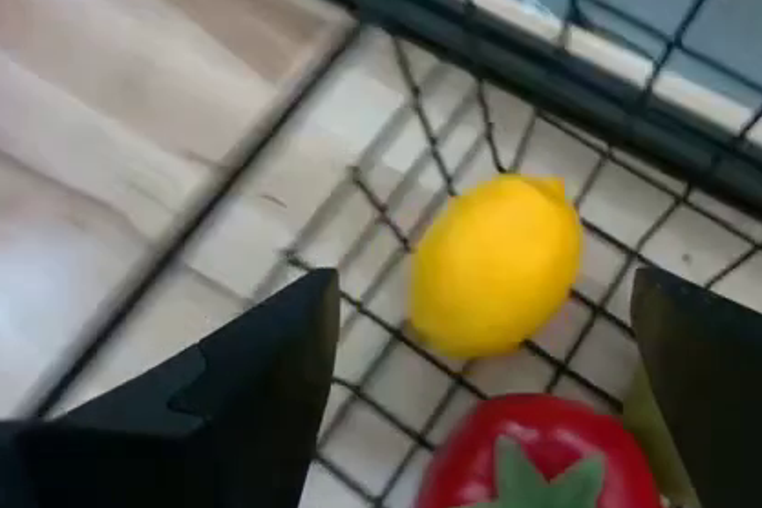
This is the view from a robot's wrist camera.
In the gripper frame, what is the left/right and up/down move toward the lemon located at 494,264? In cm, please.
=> Right by 0.4 centimeters, down by 2.6 centimeters.
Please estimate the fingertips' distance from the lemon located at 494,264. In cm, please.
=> About 7.2 centimeters.
